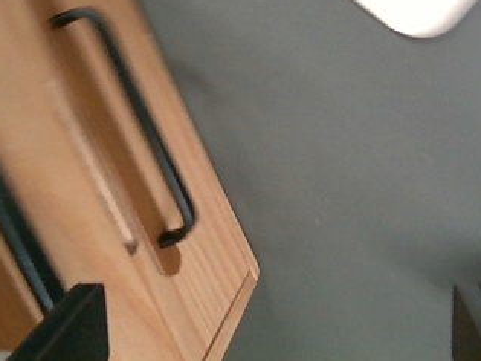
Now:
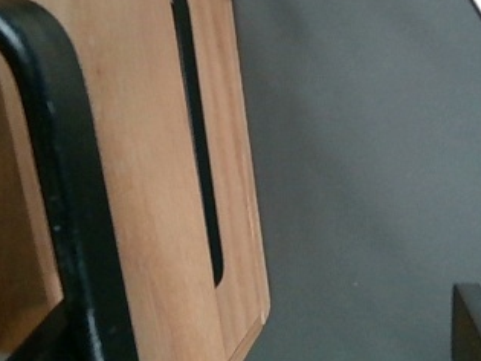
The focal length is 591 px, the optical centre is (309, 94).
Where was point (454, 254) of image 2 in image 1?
[378, 165]
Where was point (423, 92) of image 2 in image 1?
[310, 50]
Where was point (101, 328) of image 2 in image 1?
on the gripper
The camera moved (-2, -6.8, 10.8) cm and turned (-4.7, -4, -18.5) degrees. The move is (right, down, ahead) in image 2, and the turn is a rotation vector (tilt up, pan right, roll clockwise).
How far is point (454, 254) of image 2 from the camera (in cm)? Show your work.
Same point in image 1: (378, 165)
Lens distortion: small
Corrected for the turn = (378, 165) rotated by (4.7, 4, 18.5) degrees = (400, 142)
Shift in y = 142 − 254 = -112 px
Pixels from centre = 142 − 94 = 48 px
Depth = (focal length × move down − pixels from centre × move ahead) / shift = (591 × (-6.8) − 48 × 10.8) / (-112) = (-4018.8 − 518.4) / (-112) = -4537.2 / (-112) = 40.5 cm
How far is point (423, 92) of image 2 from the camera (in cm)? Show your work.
Same point in image 1: (310, 50)
Lens distortion: small
Corrected for the turn = (310, 50) rotated by (4.7, 4, 18.5) degrees = (373, 11)
Shift in y = 11 − 92 = -81 px
Pixels from centre = 11 − 94 = -83 px
Depth = (focal length × move down − pixels from centre × move ahead) / shift = (591 × (-6.8) − (-83) × 10.8) / (-81) = (-4018.8 − (-896.4)) / (-81) = -3122.4 / (-81) = 38.5 cm
